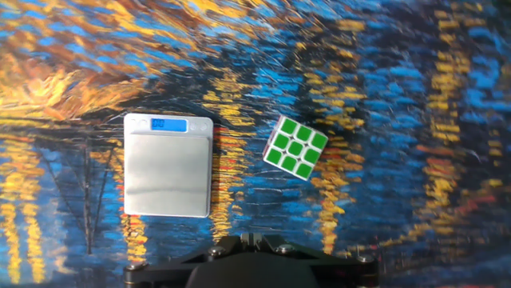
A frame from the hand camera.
[INFO] the scale aperture needed (cm): 11
[INFO] distance from camera to the scale (cm): 44
[INFO] distance camera to the green-faced sticker cube (cm): 40
